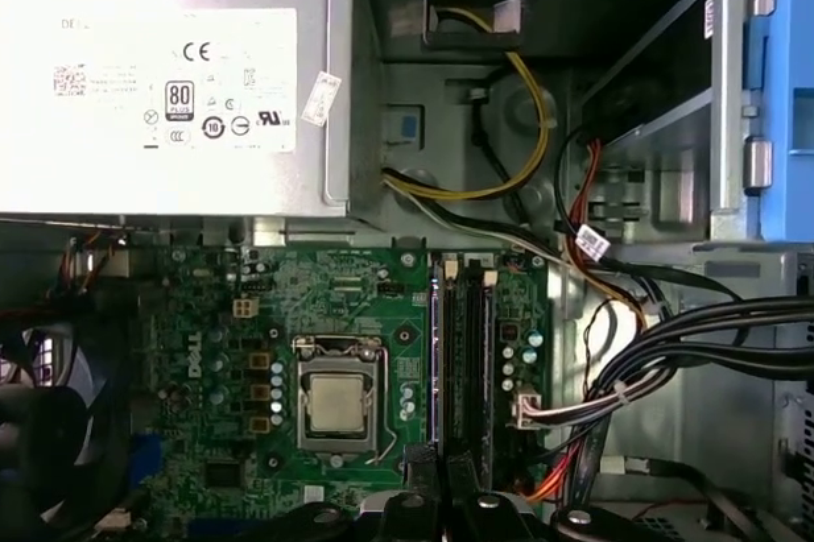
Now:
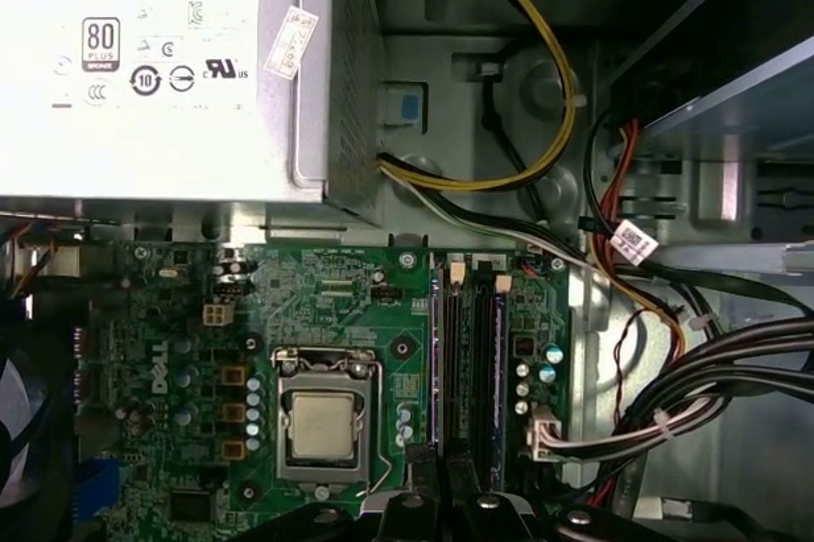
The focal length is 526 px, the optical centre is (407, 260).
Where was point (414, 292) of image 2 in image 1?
[415, 286]
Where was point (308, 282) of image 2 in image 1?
[322, 279]
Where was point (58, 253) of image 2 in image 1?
[114, 257]
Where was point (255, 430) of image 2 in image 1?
[278, 407]
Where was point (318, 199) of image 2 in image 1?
[343, 214]
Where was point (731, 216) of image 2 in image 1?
[688, 218]
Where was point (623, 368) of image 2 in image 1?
[593, 348]
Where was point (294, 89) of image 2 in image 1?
[324, 132]
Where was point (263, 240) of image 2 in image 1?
[282, 243]
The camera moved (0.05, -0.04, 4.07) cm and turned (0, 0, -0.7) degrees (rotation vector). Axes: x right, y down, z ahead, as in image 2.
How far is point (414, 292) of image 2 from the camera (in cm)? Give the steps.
In image 1: (415, 286)
Lens distortion: small
Without the rotation = (415, 286) rotated by (0, 0, 0.7) degrees = (415, 286)
Shift in y = 286 - 292 = -6 px, too small to triangulate
Depth by eye ≈ 25.6 cm
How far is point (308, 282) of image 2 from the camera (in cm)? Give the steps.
In image 1: (322, 279)
Lens distortion: small
Without the rotation = (322, 279) rotated by (0, 0, 0.7) degrees = (322, 278)
Shift in x = 322 - 308 = 14 px
Pixels from centre = 322 - 407 = -85 px
Depth = (focal length × move right - pixels from centre × move ahead) / shift = (526 × 0.05 - (-85) × 4.07) / 14 = (26.3 - (-345.95)) / 14 = 372.25 / 14 = 26.6 cm
